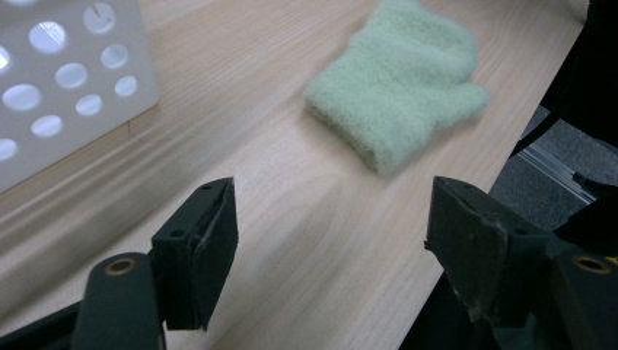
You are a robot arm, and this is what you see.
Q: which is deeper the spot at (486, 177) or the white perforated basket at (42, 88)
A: My answer is the spot at (486, 177).
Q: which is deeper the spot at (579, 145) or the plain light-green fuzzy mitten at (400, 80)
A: My answer is the spot at (579, 145).
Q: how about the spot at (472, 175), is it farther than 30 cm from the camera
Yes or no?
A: No.
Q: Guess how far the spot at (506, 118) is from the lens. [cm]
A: It's about 19 cm away.
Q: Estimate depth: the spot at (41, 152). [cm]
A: Approximately 12 cm.
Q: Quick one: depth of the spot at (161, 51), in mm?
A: I'd estimate 163 mm.
